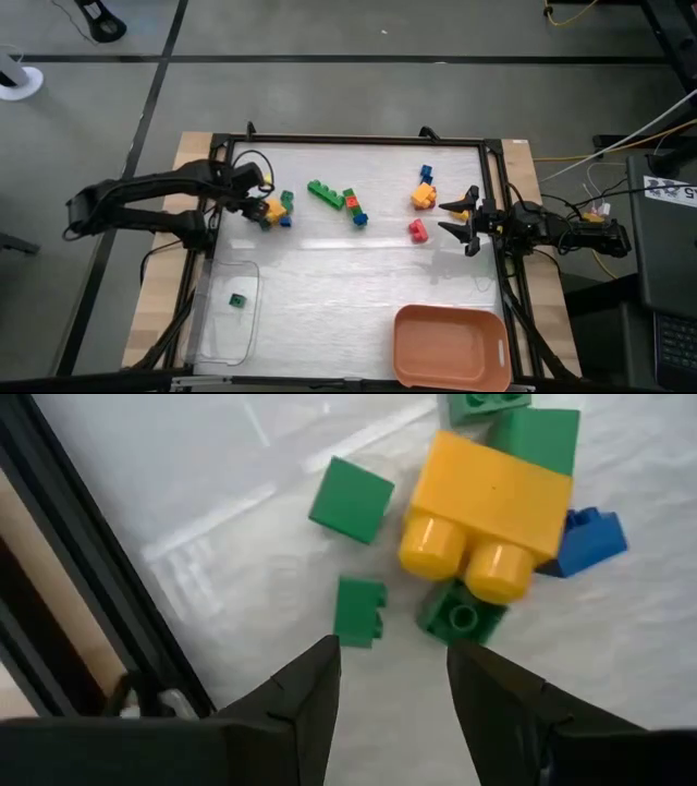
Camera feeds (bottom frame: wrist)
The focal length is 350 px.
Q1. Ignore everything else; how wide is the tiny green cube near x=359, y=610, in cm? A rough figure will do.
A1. roughly 2 centimeters

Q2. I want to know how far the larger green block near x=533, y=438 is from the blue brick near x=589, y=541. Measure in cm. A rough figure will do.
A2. I get 5 centimeters.

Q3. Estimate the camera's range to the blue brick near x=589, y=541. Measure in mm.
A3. I'd say 158 millimeters.

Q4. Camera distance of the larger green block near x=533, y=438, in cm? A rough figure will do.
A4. It's about 15 centimeters away.

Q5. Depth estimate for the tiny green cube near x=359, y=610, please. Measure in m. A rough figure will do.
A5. Roughly 0.16 meters.

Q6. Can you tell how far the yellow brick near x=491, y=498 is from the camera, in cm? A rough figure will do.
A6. 15 centimeters or so.

